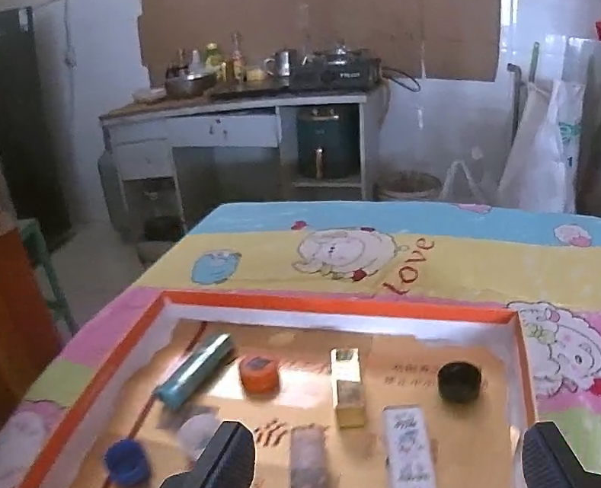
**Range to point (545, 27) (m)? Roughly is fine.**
1.8 meters

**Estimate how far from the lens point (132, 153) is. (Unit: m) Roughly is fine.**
2.0 meters

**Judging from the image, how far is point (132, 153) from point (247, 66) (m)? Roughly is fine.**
0.7 meters

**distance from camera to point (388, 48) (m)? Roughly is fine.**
2.0 meters

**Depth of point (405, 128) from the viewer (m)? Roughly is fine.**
2.1 meters

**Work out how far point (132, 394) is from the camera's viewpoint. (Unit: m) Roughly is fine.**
0.3 meters

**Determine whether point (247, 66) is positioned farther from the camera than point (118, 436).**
yes

